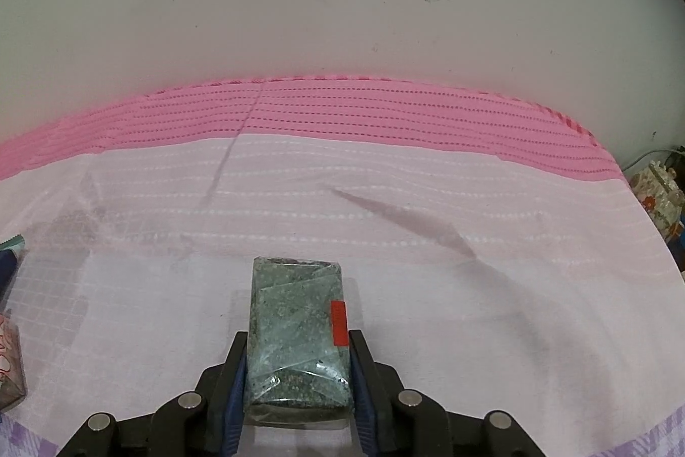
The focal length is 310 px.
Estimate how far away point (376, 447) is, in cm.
6.5
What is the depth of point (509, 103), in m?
0.290
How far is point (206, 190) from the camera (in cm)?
20.0
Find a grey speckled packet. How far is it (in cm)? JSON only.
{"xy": [298, 375], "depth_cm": 9.7}
